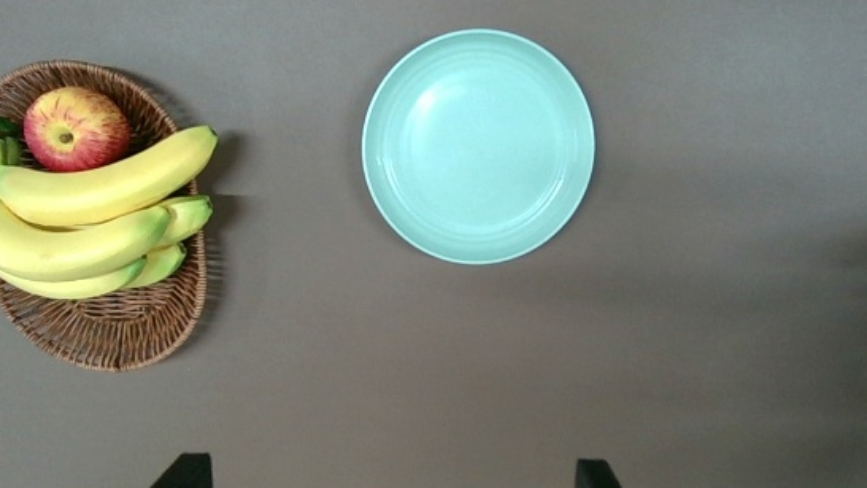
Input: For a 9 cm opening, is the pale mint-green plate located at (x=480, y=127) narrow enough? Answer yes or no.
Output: No
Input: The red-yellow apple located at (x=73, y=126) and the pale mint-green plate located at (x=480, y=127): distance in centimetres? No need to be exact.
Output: 33
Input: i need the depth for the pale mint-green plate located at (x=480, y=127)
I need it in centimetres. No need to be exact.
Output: 54
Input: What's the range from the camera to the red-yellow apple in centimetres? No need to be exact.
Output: 48
